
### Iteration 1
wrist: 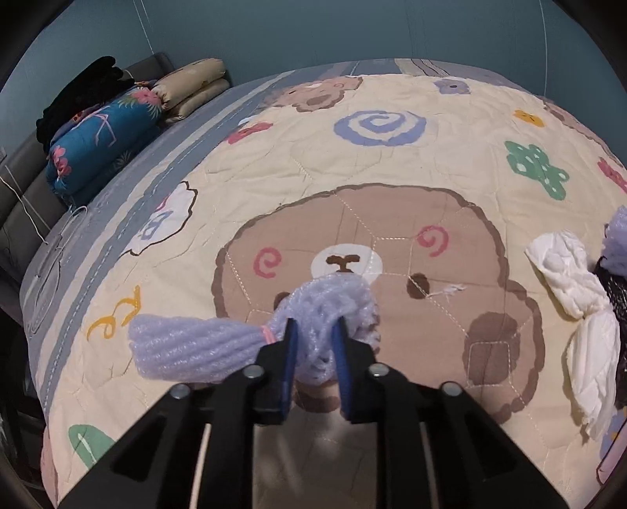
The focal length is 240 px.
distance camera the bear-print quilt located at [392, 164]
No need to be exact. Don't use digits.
Twenty centimetres
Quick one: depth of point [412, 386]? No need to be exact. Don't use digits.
Seven centimetres
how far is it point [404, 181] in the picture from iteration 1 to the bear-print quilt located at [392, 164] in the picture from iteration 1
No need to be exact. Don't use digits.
Three centimetres
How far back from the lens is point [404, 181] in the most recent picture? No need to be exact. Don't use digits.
Eighteen centimetres

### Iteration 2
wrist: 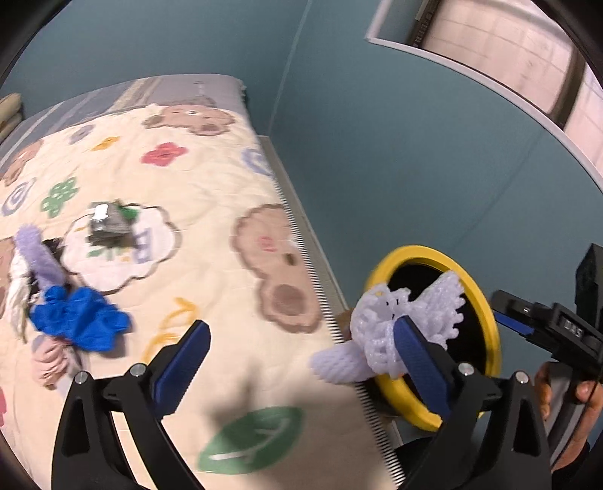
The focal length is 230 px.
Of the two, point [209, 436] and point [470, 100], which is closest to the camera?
Point [209, 436]
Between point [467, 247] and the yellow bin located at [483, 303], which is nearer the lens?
The yellow bin located at [483, 303]

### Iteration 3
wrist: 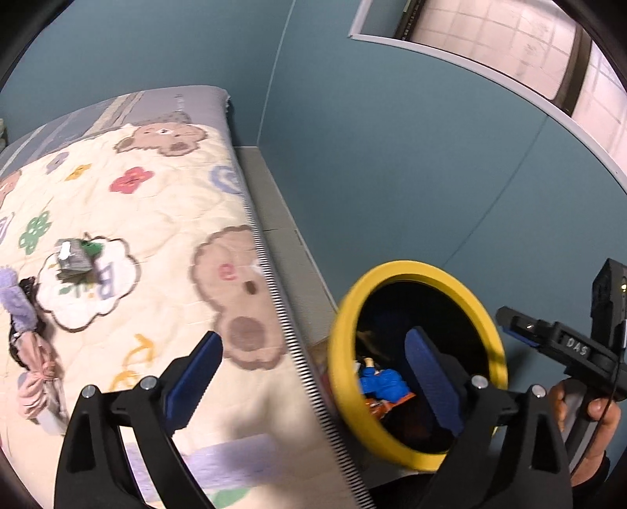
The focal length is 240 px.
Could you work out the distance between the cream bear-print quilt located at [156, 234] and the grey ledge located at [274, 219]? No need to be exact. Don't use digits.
Eighty-seven centimetres
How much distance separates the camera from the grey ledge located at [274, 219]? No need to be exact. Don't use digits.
One hundred twelve centimetres
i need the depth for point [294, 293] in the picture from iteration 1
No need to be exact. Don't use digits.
Thirteen centimetres

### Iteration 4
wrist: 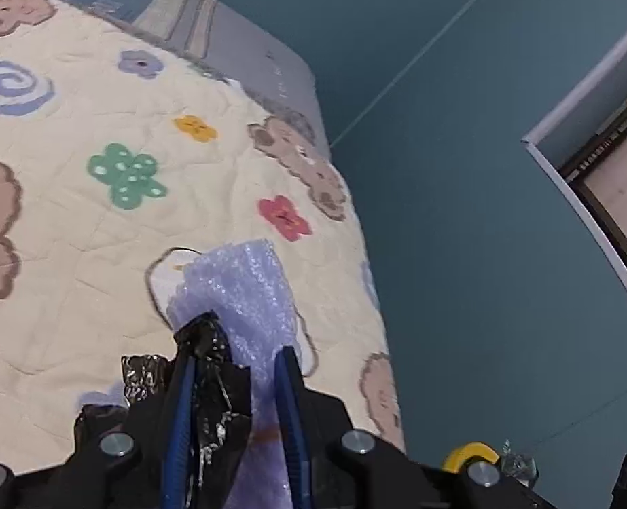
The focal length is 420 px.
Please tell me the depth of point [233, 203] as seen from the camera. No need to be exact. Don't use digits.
Fifty-two centimetres
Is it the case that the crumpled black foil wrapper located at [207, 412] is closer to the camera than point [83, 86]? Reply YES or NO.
YES
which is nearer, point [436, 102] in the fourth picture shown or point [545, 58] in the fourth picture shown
Point [545, 58] in the fourth picture shown
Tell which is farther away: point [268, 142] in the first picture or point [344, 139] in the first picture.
Point [268, 142] in the first picture

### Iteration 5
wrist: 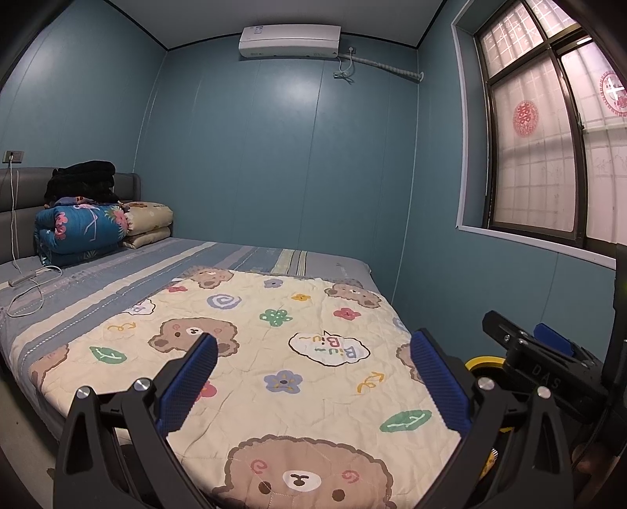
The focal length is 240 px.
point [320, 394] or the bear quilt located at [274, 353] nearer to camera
Point [320, 394]
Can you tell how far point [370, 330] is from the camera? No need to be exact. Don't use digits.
Sixty-seven centimetres
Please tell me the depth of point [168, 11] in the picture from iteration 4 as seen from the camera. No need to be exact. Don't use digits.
Ninety-seven centimetres
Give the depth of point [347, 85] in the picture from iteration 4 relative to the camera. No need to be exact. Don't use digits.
One hundred sixty-nine centimetres
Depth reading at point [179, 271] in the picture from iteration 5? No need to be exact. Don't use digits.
One hundred nine centimetres
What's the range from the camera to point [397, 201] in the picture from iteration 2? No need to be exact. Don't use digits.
Fifty-nine centimetres
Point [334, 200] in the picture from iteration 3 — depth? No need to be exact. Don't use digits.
Eighty centimetres
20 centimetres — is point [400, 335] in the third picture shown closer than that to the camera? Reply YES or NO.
NO
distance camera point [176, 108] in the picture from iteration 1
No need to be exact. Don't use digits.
Ninety-three centimetres
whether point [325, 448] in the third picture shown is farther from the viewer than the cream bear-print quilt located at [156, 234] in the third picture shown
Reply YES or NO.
NO
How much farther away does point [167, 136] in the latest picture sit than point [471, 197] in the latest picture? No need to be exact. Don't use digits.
Seventy-eight centimetres
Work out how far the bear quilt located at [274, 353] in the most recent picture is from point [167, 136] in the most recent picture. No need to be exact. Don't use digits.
Two hundred thirty-seven centimetres
